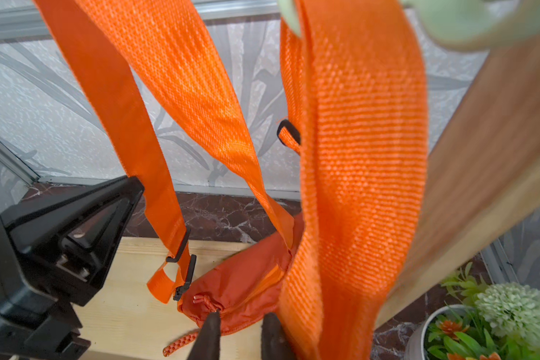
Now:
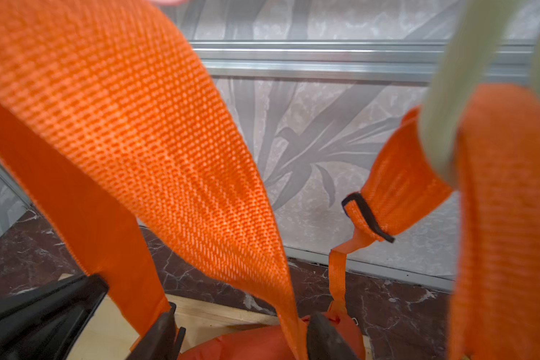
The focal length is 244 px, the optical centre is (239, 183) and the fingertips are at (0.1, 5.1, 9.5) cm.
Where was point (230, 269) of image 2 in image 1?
[203, 129]
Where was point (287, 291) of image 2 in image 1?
[249, 156]
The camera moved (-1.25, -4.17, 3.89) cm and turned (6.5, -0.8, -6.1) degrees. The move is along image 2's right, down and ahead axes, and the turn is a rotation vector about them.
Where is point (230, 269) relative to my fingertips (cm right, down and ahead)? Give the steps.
In image 1: (203, 129)
Lens distortion: small, but non-square pixels can throw off triangulation
Depth ≈ 9.7 cm
Right of the camera ≈ -0.4 cm
Down from the camera ≈ 3.2 cm
From the fingertips = (right, down, depth) − fingertips = (-0.4, 3.2, 9.7) − (0.1, 5.1, 9.5) = (-0.5, -1.9, 0.2) cm
Between the fingers? maybe
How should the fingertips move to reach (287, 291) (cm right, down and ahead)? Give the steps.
In image 1: (249, 156)
Lens distortion: small, but non-square pixels can throw off triangulation
Depth ≈ 10.0 cm
Right of the camera ≈ 2.0 cm
Down from the camera ≈ 4.1 cm
From the fingertips = (right, down, depth) − fingertips = (2.0, 4.1, 10.0) − (0.1, 5.1, 9.5) = (1.9, -1.0, 0.5) cm
Between the fingers? maybe
